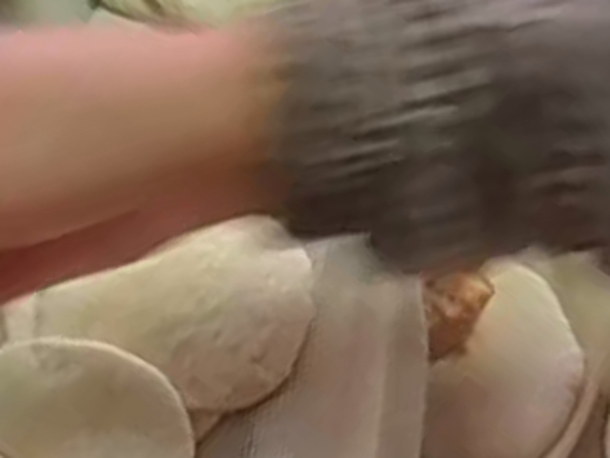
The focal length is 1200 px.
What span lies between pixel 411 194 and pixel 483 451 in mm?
193

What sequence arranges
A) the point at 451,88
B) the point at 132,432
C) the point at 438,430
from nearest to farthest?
the point at 451,88 < the point at 132,432 < the point at 438,430

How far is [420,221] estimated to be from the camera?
28.4 cm

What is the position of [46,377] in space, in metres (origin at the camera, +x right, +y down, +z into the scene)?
(-0.084, 0.048, 0.396)

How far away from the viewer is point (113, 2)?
1.607 ft

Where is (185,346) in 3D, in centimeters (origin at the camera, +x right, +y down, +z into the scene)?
(-4.0, 3.9, 40.8)

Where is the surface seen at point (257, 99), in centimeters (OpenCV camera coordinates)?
(-1.1, -2.9, 26.9)

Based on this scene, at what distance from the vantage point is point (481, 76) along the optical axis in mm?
269

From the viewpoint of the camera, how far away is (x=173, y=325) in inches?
16.08

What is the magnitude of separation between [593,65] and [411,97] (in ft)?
0.137

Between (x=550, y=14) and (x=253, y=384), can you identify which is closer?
(x=550, y=14)

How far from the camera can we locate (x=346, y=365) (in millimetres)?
424

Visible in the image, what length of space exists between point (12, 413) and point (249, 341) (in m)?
0.081

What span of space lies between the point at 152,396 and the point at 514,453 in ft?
0.445

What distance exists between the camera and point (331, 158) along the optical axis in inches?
10.89

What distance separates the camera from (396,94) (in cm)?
27.2

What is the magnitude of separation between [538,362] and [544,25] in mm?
212

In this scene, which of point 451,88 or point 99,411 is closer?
point 451,88

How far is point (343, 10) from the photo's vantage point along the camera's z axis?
278 mm

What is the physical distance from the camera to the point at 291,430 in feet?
1.354

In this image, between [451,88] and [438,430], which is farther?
[438,430]

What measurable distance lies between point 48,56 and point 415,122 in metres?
0.084

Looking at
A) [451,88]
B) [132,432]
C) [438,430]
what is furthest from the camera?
[438,430]
